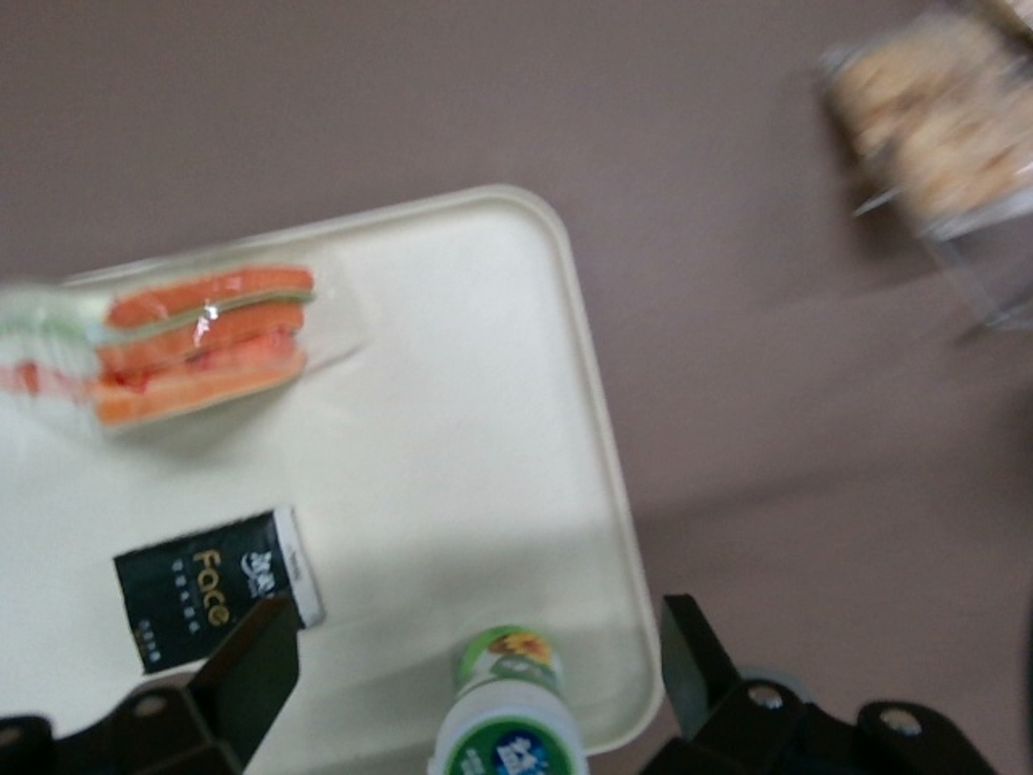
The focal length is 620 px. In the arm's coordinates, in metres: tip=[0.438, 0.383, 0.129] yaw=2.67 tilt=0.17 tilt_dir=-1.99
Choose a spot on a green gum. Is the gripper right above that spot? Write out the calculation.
Green gum: at (506, 719)
Spot straight below the gripper: (508, 511)
Error right in the image: about 0.001 m
Error up in the image: about -0.058 m
Image right, in the arm's axes = (cos(yaw), sin(yaw)) = (cos(2.67), sin(2.67)) = (-0.891, 0.454)
Image up, in the arm's axes = (-sin(yaw), cos(yaw)) = (-0.454, -0.891)
Move = error right * image right + error up * image up = 0.001 * (-0.891, 0.454) + (-0.058) * (-0.454, -0.891) = (0.025, 0.052) m
Goal = tip + move = (0.438, 0.383) + (0.025, 0.052) = (0.463, 0.435) m
Length of the move = sqrt(0.025^2 + 0.052^2) = 0.058 m
Lined up (within 0.02 m)? 0.058 >= 0.02, so no
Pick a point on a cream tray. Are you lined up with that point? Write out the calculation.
Cream tray: at (462, 404)
Spot straight below the gripper: (508, 511)
Error right in the image: about -0.021 m
Error up in the image: about 0.052 m
Image right, in the arm's axes = (cos(yaw), sin(yaw)) = (cos(2.67), sin(2.67)) = (-0.891, 0.454)
Image up, in the arm's axes = (-sin(yaw), cos(yaw)) = (-0.454, -0.891)
Move = error right * image right + error up * image up = -0.021 * (-0.891, 0.454) + 0.052 * (-0.454, -0.891) = (-0.005, -0.056) m
Goal = tip + move = (0.438, 0.383) + (-0.005, -0.056) = (0.433, 0.327) m
Length of the move = sqrt((-0.005)^2 + (-0.056)^2) = 0.056 m
Lined up (within 0.02 m)? 0.056 >= 0.02, so no
